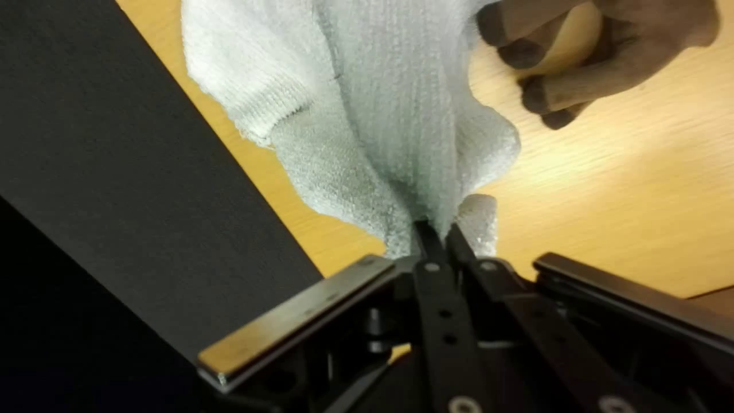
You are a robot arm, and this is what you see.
<question>The point at [672, 225] — depth in inches? Round it.</question>
<answer>16</answer>
<question>Between the point at [524, 393] and the point at [191, 186], what's the distance in inches? Round it.</question>
<answer>58</answer>
<question>Please verify whether the lens is less than 8 inches from the point at [258, 179]. (yes/no)</question>
<answer>No</answer>
<question>In this picture, how far from the camera is the point at [682, 258] in inches? Round it.</question>
<answer>16</answer>
<question>Based on this photo, what's the distance between the point at [672, 225] and the point at [687, 309] in inches? Round it.</question>
<answer>14</answer>
<question>Does the point at [191, 186] fall at a range of less than 110 inches from the camera? (yes/no)</question>
<answer>Yes</answer>
